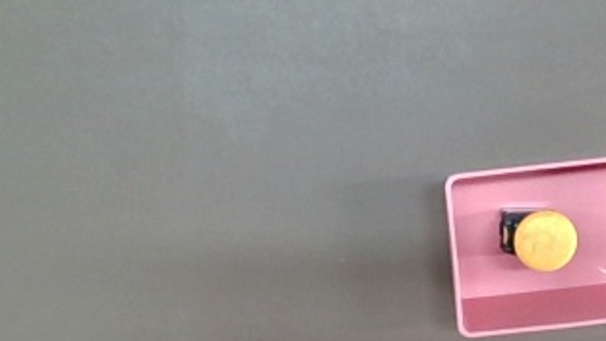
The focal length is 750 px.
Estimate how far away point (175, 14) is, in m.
0.533
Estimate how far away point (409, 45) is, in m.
0.534
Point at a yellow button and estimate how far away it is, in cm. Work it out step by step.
Position in the image: (546, 239)
Edges: (514, 240), (575, 240)
Span in pixels = 575 - 514 = 61 px
True span ≈ 3.9 cm
Distance = focal length · true span / span in pixels = 750 · 3.9 / 61 = 48.0 cm
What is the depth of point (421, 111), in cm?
54.1
